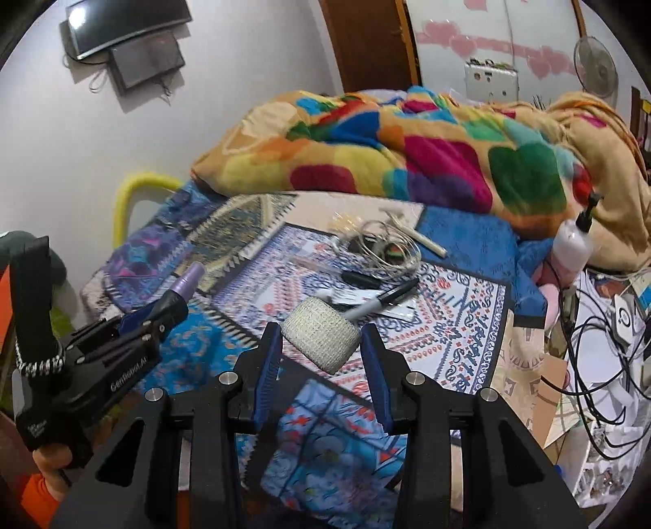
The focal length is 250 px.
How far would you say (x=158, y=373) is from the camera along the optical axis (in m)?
0.28

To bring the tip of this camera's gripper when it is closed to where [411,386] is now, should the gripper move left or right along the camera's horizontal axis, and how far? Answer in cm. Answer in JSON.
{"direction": "right", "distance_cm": 2.7}

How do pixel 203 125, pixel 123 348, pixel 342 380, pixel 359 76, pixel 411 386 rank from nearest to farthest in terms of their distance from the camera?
pixel 411 386
pixel 123 348
pixel 342 380
pixel 203 125
pixel 359 76

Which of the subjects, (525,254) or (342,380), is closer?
(342,380)

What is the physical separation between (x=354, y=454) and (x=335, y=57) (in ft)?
9.94

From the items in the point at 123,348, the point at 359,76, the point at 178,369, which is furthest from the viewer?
the point at 359,76

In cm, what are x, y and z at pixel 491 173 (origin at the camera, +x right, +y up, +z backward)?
(28.5, 15.6, -31.7)

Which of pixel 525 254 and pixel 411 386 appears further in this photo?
pixel 525 254

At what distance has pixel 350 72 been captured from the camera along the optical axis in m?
2.05

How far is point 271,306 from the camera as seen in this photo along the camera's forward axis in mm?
287

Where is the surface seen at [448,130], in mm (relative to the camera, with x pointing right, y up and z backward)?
(234, 249, -357)

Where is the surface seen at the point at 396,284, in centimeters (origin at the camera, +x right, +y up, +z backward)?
(8.5, -1.6, -26.1)

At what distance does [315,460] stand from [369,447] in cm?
5.7

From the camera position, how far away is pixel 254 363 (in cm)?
8.2

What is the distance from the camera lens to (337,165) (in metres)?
0.44

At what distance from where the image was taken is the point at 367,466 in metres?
0.15

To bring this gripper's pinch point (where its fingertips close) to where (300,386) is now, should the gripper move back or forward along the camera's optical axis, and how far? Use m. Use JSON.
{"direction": "forward", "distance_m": 0.086}

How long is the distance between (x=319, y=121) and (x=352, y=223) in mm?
455

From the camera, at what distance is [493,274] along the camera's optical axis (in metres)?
0.23

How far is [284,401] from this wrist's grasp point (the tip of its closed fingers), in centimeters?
12.1

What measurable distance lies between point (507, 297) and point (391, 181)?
0.907 ft

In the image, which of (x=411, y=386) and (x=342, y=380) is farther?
(x=342, y=380)

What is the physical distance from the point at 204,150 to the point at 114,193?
61.1cm

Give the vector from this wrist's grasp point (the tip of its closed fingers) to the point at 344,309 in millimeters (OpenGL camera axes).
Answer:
(26, -6, -129)

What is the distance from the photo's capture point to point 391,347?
21.7 centimetres

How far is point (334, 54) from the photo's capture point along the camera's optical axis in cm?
195.6

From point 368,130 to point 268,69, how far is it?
1680 millimetres
